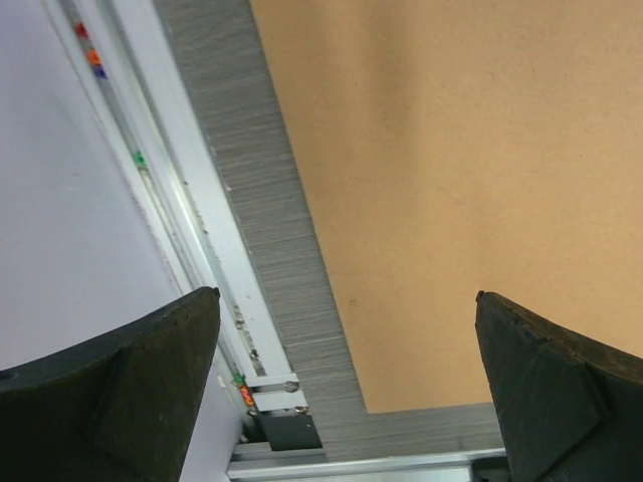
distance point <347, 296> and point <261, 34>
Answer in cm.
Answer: 16.3 cm
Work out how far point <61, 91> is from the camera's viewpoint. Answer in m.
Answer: 0.272 m
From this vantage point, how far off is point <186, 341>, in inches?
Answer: 4.9 in
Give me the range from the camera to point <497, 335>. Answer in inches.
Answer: 4.8 in
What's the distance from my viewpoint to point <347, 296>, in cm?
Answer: 28.7 cm
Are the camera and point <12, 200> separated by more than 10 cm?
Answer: yes
